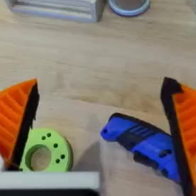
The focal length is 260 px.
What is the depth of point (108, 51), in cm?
46.1
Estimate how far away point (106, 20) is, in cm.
49.5
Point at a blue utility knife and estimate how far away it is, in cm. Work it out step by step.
Pixel: (143, 143)
Opposite edges: (137, 162), (156, 127)
Size in the image = √((156 − 137)² + (162 − 127)²) = 40 px
Actual size ≈ 5.5 cm
Depth = focal length × actual size ÷ size in the image = 260 × 5.5 ÷ 40 = 35.8 cm
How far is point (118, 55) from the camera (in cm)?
45.5
